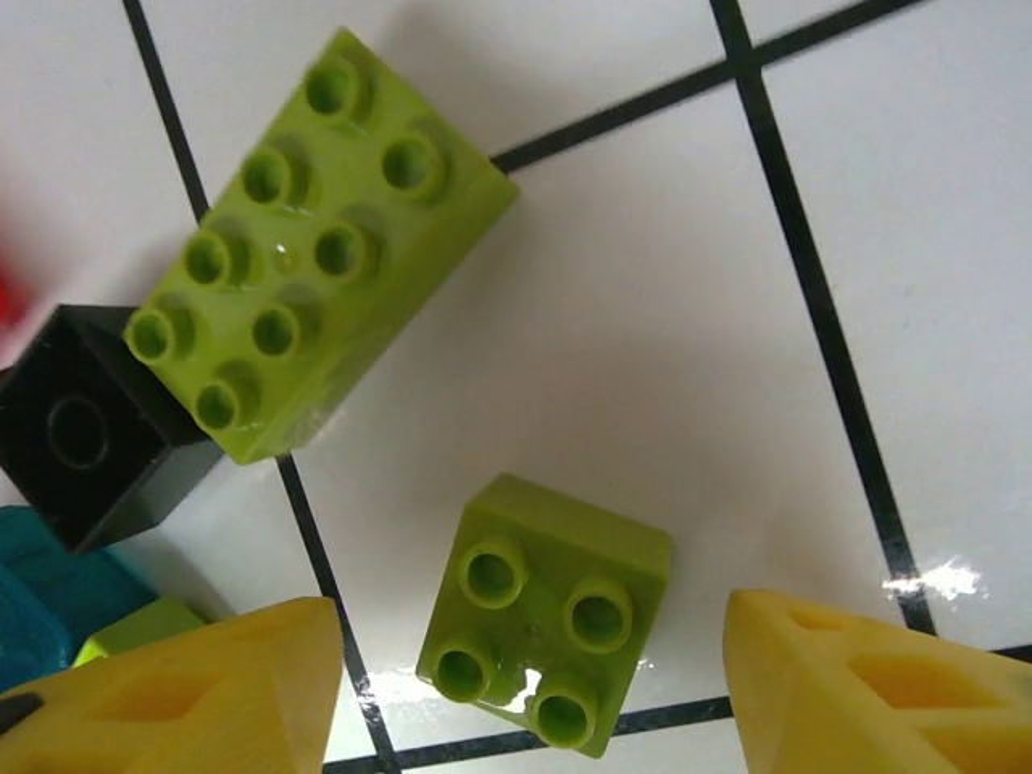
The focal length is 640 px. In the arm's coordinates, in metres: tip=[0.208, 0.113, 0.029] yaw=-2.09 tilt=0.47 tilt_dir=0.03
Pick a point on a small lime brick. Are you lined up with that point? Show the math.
Small lime brick: at (545, 613)
Spot straight below the gripper: (531, 625)
Gap right in the image ≈ 0.003 m
Gap up in the image ≈ 0.001 m
Image right, in the arm's axes = (cos(yaw), sin(yaw)) = (cos(-2.09), sin(-2.09)) = (-0.496, -0.868)
Image up, in the arm's axes = (-sin(yaw), cos(yaw)) = (0.868, -0.496)
Move = gap right * image right + gap up * image up = 0.003 * (-0.496, -0.868) + 0.001 * (0.868, -0.496) = (-0.001, -0.003) m
Goal = tip + move = (0.208, 0.113) + (-0.001, -0.003) = (0.207, 0.110) m
Distance to move = sqrt((-0.001)^2 + (-0.003)^2) = 0.003 m
Lined up (within 0.02 m)? 0.003 < 0.02, so yes
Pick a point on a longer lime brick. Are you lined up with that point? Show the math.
Longer lime brick: at (307, 242)
Spot straight below the gripper: (531, 625)
Gap right in the image ≈ -0.033 m
Gap up in the image ≈ 0.057 m
Image right, in the arm's axes = (cos(yaw), sin(yaw)) = (cos(-2.09), sin(-2.09)) = (-0.496, -0.868)
Image up, in the arm's axes = (-sin(yaw), cos(yaw)) = (0.868, -0.496)
Move = gap right * image right + gap up * image up = -0.033 * (-0.496, -0.868) + 0.057 * (0.868, -0.496) = (0.066, 0.000) m
Goal = tip + move = (0.208, 0.113) + (0.066, 0.000) = (0.274, 0.113) m
Distance to move = sqrt(0.066^2 + 0.000^2) = 0.066 m
Lined up (within 0.02 m)? 0.066 >= 0.02, so no
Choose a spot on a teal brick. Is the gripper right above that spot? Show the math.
Teal brick: at (49, 589)
Spot straight below the gripper: (531, 625)
Gap right in the image ≈ -0.092 m
Gap up in the image ≈ -0.002 m
Image right, in the arm's axes = (cos(yaw), sin(yaw)) = (cos(-2.09), sin(-2.09)) = (-0.496, -0.868)
Image up, in the arm's axes = (-sin(yaw), cos(yaw)) = (0.868, -0.496)
Move = gap right * image right + gap up * image up = -0.092 * (-0.496, -0.868) + (-0.002) * (0.868, -0.496) = (0.044, 0.081) m
Goal = tip + move = (0.208, 0.113) + (0.044, 0.081) = (0.252, 0.194) m
Distance to move = sqrt(0.044^2 + 0.081^2) = 0.092 m
Lined up (within 0.02 m)? 0.092 >= 0.02, so no
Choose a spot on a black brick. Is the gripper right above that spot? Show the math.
Black brick: at (89, 444)
Spot straight below the gripper: (531, 625)
Gap right in the image ≈ -0.077 m
Gap up in the image ≈ 0.026 m
Image right, in the arm's axes = (cos(yaw), sin(yaw)) = (cos(-2.09), sin(-2.09)) = (-0.496, -0.868)
Image up, in the arm's axes = (-sin(yaw), cos(yaw)) = (0.868, -0.496)
Move = gap right * image right + gap up * image up = -0.077 * (-0.496, -0.868) + 0.026 * (0.868, -0.496) = (0.061, 0.054) m
Goal = tip + move = (0.208, 0.113) + (0.061, 0.054) = (0.269, 0.167) m
Distance to move = sqrt(0.061^2 + 0.054^2) = 0.081 m
Lined up (within 0.02 m)? 0.081 >= 0.02, so no
